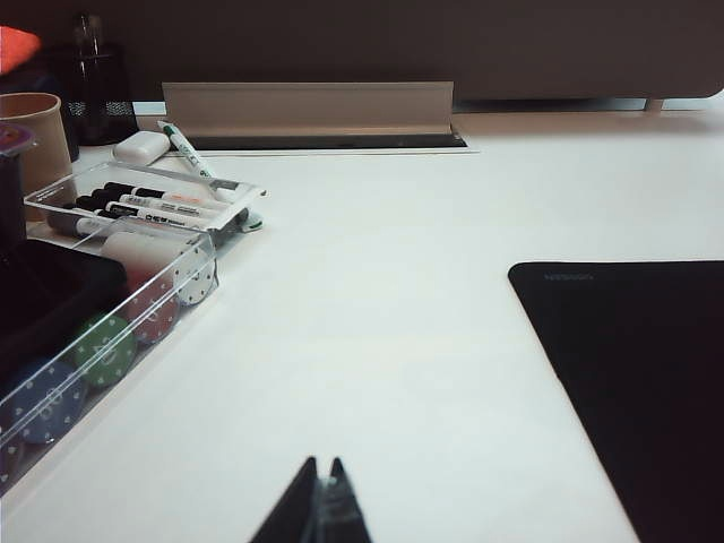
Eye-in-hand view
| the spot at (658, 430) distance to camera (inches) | 11 |
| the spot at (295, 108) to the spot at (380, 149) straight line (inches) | 5 |
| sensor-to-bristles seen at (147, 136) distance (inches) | No bristles in view. |
